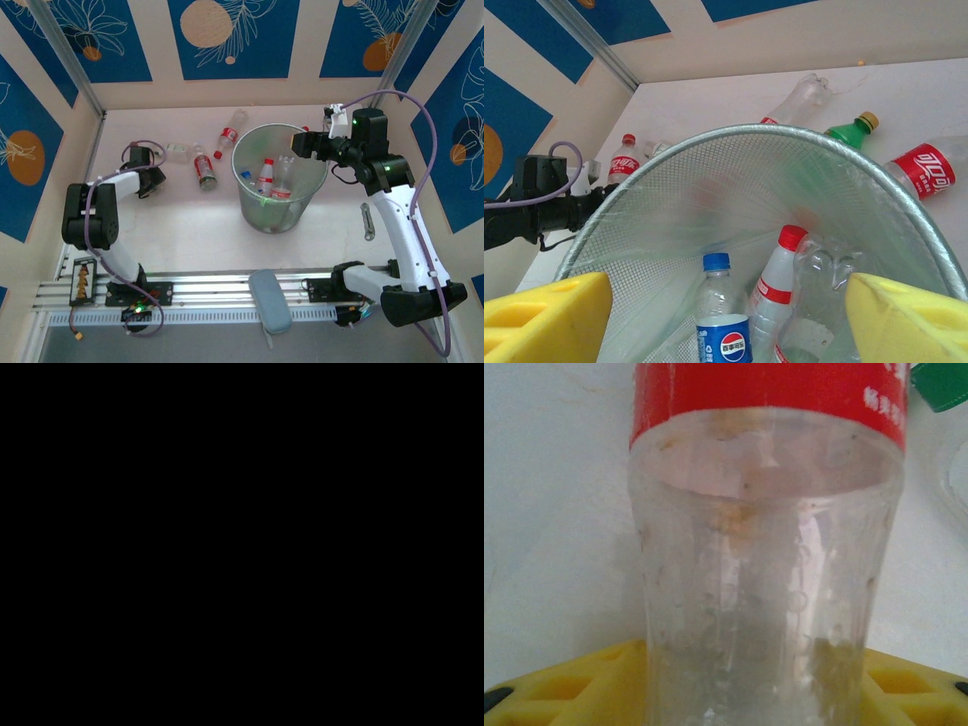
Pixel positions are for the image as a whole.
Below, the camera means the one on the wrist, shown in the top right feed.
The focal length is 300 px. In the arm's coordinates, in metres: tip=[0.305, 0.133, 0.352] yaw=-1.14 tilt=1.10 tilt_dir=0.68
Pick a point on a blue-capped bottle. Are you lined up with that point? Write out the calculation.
Blue-capped bottle: at (721, 318)
Where the gripper would land, going straight down: (852, 350)
Error right in the picture ≈ -0.107 m
Error up in the picture ≈ 0.025 m
Picture right, in the arm's axes = (cos(yaw), sin(yaw)) = (cos(-1.14), sin(-1.14)) = (0.418, -0.909)
Picture up, in the arm's axes = (-sin(yaw), cos(yaw)) = (0.909, 0.418)
Move = error right × picture right + error up × picture up = -0.107 × (0.418, -0.909) + 0.025 × (0.909, 0.418) = (-0.022, 0.108) m
Goal = tip + move = (0.305, 0.133) + (-0.022, 0.108) = (0.283, 0.241) m
Length of the move = √((-0.022)² + 0.108²) = 0.110 m
Lined up (within 0.02 m)? 0.110 ≥ 0.02, so no
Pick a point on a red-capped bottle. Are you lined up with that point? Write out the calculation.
Red-capped bottle: at (777, 287)
Where the gripper would land, going straight down: (852, 350)
Error right in the picture ≈ -0.051 m
Error up in the picture ≈ 0.053 m
Picture right, in the arm's axes = (cos(yaw), sin(yaw)) = (cos(-1.14), sin(-1.14)) = (0.418, -0.909)
Picture up, in the arm's axes = (-sin(yaw), cos(yaw)) = (0.909, 0.418)
Move = error right × picture right + error up × picture up = -0.051 × (0.418, -0.909) + 0.053 × (0.909, 0.418) = (0.027, 0.069) m
Goal = tip + move = (0.305, 0.133) + (0.027, 0.069) = (0.332, 0.202) m
Length of the move = √(0.027² + 0.069²) = 0.074 m
Lined up (within 0.02 m)? 0.074 ≥ 0.02, so no
